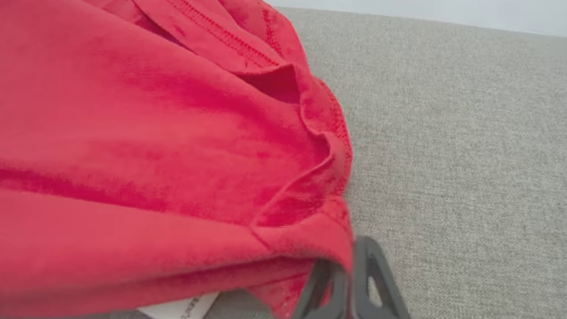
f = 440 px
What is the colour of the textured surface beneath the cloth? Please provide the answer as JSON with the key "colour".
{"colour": "grey"}
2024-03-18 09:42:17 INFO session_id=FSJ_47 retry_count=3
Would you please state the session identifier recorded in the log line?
The session identifier recorded is FSJ_47.
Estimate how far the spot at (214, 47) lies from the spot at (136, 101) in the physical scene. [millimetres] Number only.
43
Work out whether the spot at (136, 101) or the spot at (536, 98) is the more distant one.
spot at (536, 98)
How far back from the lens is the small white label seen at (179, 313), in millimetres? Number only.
135
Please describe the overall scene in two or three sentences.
A piece of red fabric with visible stitched seams lies in folds across the left side of the view, with part of a white label showing beneath it. Dark gripper fingers are at the lower edge of the cloth, and a grey textured surface fills much of the right side. A pale area is visible along the top edge.
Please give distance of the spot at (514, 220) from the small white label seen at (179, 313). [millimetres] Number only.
127
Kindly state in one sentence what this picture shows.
The picture shows a gripper at the edge of a folded red cloth item resting on a grey woven-looking surface.
